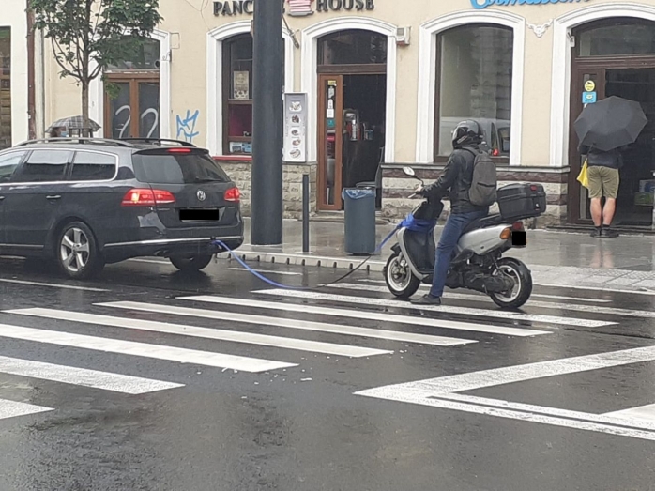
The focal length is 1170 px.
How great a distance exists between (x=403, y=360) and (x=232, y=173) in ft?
45.2

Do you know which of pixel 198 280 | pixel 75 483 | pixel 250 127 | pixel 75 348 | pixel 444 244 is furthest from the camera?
pixel 250 127

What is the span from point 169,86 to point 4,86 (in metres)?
4.18

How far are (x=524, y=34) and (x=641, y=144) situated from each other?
8.49 feet

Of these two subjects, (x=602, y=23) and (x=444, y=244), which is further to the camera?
(x=602, y=23)

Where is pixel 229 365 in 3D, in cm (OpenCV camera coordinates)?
(-69, 84, 816)

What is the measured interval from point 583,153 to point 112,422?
41.7ft

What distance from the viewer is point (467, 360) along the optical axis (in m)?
8.45

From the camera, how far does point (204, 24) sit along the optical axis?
22.0 meters

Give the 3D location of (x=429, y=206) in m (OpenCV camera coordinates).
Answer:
(1.00, -0.39, 11.49)

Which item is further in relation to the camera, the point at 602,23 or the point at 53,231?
the point at 602,23

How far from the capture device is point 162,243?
514 inches

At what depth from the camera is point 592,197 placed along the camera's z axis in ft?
58.7

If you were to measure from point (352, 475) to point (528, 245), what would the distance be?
11.9 meters

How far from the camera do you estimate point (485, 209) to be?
11.3m

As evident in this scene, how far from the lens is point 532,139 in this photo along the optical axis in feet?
62.5

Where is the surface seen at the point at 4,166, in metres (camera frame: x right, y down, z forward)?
(-3.96, -0.97, 14.30)

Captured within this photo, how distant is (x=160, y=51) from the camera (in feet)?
73.8

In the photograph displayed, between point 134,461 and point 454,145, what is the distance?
6.25 meters

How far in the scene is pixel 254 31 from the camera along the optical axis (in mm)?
16969

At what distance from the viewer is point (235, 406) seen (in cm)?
692

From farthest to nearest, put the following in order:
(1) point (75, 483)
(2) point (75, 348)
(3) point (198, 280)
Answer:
(3) point (198, 280) → (2) point (75, 348) → (1) point (75, 483)

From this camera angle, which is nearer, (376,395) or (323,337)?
(376,395)
